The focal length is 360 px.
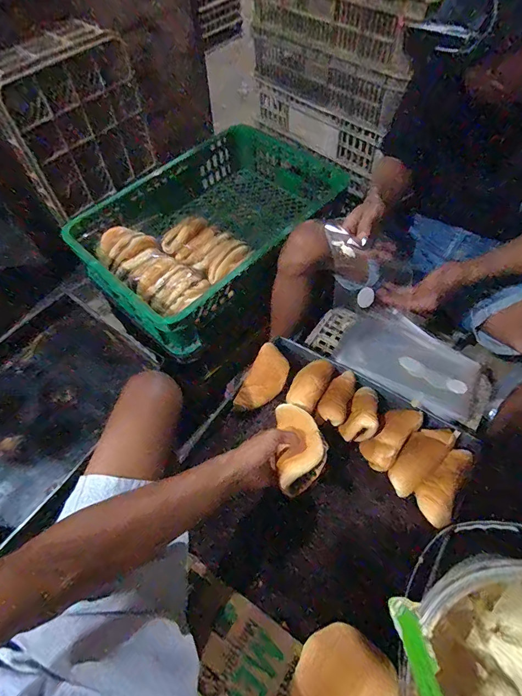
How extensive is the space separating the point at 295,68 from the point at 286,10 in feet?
0.454

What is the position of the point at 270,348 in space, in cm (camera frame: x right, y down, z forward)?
(1.9, 0.1, 76.2)

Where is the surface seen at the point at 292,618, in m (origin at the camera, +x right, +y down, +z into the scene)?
(0.047, 0.402, 0.541)

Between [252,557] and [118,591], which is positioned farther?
[252,557]

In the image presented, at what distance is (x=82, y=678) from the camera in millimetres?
369

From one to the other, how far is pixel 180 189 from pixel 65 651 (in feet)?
3.348

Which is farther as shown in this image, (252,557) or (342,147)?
(342,147)

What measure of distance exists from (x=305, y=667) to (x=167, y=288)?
0.729 m

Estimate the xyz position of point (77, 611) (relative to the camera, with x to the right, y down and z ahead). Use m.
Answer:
(-0.201, 0.290, 0.400)

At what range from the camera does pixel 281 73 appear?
1.163 m

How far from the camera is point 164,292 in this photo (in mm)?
846

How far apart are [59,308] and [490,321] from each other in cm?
99.3

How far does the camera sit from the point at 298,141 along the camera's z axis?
1249 mm

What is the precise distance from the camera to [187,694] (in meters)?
0.418

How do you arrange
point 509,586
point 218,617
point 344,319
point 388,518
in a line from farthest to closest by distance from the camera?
point 344,319
point 388,518
point 218,617
point 509,586

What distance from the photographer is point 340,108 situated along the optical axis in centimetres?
108.1

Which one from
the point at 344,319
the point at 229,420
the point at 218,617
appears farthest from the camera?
the point at 344,319

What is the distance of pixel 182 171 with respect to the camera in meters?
1.033

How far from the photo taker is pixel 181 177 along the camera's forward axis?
1.039 metres

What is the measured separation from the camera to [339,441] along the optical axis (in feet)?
2.157

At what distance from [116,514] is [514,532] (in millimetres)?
592

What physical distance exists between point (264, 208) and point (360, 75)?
425mm
